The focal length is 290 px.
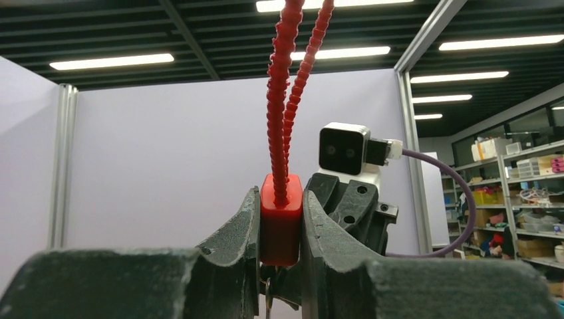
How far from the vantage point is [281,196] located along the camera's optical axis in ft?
0.373

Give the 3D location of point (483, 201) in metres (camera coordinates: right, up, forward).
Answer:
(3.478, -0.689, 5.057)

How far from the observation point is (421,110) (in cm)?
474.2

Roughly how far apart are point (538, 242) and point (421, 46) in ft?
15.687

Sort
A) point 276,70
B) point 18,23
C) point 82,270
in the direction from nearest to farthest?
point 82,270 → point 276,70 → point 18,23

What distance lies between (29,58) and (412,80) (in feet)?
13.199

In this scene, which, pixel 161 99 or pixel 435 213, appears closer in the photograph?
pixel 161 99

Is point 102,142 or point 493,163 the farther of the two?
point 493,163

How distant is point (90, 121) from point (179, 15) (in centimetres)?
156.6

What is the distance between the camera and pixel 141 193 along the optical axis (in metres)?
0.831

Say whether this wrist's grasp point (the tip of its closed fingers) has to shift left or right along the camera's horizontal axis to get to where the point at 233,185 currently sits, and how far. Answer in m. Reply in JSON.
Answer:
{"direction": "left", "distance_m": 0.154}

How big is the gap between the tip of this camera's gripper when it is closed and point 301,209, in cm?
3.2

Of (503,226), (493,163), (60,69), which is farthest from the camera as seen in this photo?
(493,163)

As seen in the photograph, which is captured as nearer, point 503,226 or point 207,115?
point 207,115

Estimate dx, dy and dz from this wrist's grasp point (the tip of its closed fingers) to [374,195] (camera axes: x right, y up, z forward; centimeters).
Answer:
(6.6, -0.7, 6.3)

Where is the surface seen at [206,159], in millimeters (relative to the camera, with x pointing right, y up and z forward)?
(-236, 7, 842)

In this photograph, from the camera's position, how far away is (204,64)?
9.086ft

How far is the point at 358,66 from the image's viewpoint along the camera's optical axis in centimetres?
319.3

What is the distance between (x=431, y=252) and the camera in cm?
75.2

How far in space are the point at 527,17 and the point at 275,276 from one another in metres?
3.620

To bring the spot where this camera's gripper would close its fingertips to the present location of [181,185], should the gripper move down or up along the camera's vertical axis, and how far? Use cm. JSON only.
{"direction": "down", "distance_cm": 4.9}

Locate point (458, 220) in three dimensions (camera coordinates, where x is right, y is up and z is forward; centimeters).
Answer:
(336.3, -115.4, 560.2)

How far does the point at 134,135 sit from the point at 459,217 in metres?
6.232

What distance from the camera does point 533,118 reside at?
4.384 metres

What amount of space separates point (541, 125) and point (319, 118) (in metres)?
5.017

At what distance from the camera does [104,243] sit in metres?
0.810

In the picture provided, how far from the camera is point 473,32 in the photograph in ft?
9.226
